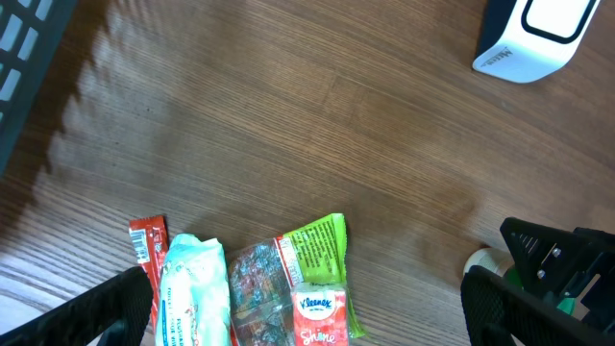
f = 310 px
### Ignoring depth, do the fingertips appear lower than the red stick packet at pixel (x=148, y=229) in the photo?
Yes.

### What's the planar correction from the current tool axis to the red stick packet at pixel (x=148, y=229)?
The in-plane displacement from the gripper axis to the red stick packet at pixel (x=148, y=229) amounts to 160 mm to the left and 115 mm down.

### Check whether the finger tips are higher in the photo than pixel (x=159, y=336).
Yes.

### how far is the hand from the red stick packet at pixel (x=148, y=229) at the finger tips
The gap from the gripper tips to the red stick packet at pixel (x=148, y=229) is around 269 mm.

